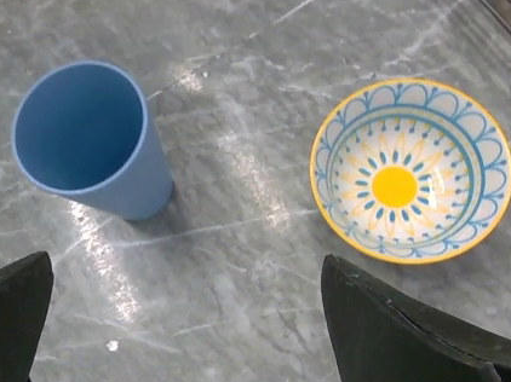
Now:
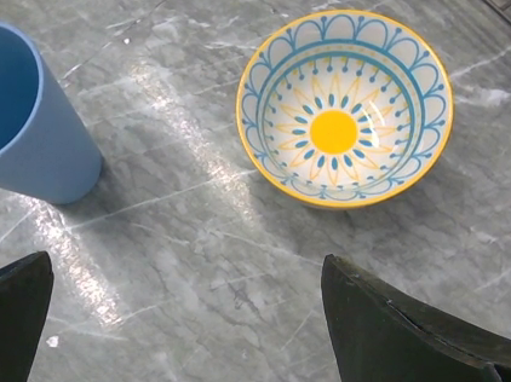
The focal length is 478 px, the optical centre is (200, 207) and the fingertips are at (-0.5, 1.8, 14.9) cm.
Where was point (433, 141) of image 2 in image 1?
[490, 212]
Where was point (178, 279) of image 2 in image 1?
[233, 303]
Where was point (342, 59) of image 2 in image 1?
[410, 121]
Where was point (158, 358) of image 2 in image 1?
[207, 373]
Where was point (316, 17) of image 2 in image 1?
[393, 83]
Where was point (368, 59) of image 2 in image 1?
[435, 125]
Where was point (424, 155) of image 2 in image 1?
[480, 223]
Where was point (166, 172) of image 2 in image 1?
[231, 202]
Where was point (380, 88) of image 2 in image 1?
[443, 152]
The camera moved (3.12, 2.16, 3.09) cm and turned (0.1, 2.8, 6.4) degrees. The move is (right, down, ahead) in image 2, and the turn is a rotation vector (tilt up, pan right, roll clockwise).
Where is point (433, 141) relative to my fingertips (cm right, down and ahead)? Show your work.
Same point in image 1: (490, 212)
Lens distortion: small
With the camera's turn undone = (490, 212) rotated by (-0.1, -2.8, -6.4) degrees = (458, 183)
Shift in y = 183 − 141 = 42 px
Pixels from centre = 183 − 207 = -24 px
Depth = (focal length × move down − pixels from centre × move ahead) ÷ shift = (478 × 2.16 − (-24) × 3.09) ÷ 42 = (1032.48 − (-74.16)) ÷ 42 = 1106.64 ÷ 42 = 26.3 cm
Right of the camera ≈ 12.9 cm
Down from the camera ≈ -3.7 cm
Offset = (right, down, depth) − fingertips = (12.9, -3.7, 26.3) − (-0.5, 1.8, 14.9) = (13.4, -5.5, 11.4) cm
If I closed now, would that point be between the fingertips? no
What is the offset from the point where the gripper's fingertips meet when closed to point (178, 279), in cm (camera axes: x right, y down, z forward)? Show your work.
Same point in image 1: (233, 303)
Lens distortion: small
With the camera's turn undone = (233, 303) rotated by (-0.1, -2.8, -6.4) degrees = (220, 301)
Shift in x = 220 − 178 = 42 px
Pixels from centre = 220 − 200 = 20 px
Depth = (focal length × move right − pixels from centre × move ahead) ÷ shift = (478 × 3.12 − 20 × 3.09) ÷ 42 = (1491.36 − 61.8) ÷ 42 = 1429.56 ÷ 42 = 34.0 cm
Right of the camera = (x − centre x) × depth ÷ focal length = (178 − 200) × 34.0 ÷ 478 = -1.6 cm
Down from the camera = (y − centre y) × depth ÷ focal length = (279 − 207) × 34.0 ÷ 478 = 5.1 cm
Offset = (right, down, depth) − fingertips = (-1.6, 5.1, 34.0) − (-0.5, 1.8, 14.9) = (-1.1, 3.3, 19.1) cm
If I closed now, would that point be between the fingertips? no
